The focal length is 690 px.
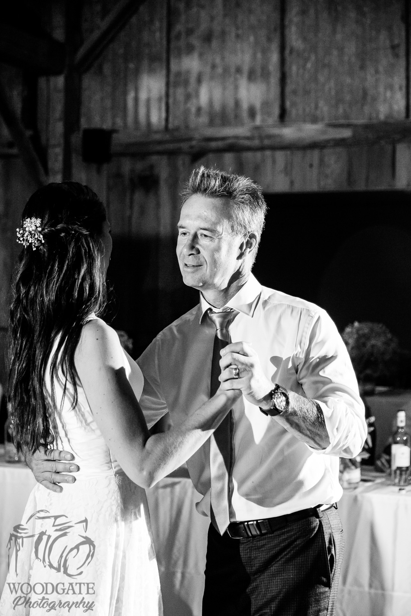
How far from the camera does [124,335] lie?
4133mm

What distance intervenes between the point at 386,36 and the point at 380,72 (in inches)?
12.5

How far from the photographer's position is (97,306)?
1711 mm

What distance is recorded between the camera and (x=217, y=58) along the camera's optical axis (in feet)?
21.5

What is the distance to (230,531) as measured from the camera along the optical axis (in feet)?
6.12

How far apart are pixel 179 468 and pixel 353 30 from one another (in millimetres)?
4677

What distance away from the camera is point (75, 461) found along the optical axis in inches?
68.3

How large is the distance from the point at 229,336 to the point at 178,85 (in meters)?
5.26

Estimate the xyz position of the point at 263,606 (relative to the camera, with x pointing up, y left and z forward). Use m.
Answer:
(-0.78, -0.15, 1.80)

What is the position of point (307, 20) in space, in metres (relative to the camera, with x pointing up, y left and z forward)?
(2.62, -0.93, 6.29)

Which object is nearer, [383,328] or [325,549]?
[325,549]

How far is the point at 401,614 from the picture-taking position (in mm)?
2568

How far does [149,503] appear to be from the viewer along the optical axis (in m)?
2.83

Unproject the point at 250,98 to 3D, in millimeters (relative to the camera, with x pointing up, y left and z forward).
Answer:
(1965, -426, 6477)

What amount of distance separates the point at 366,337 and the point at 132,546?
3159 mm

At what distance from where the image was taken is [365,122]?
20.1ft

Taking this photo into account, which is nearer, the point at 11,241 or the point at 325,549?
the point at 325,549

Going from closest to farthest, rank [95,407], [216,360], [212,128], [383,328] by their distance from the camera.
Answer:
[95,407] → [216,360] → [383,328] → [212,128]

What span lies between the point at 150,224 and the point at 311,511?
17.5 feet

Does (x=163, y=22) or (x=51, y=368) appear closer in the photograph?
(x=51, y=368)

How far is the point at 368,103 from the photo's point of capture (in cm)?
616

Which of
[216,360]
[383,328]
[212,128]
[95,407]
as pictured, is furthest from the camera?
[212,128]

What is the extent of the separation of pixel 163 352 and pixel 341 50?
16.4ft
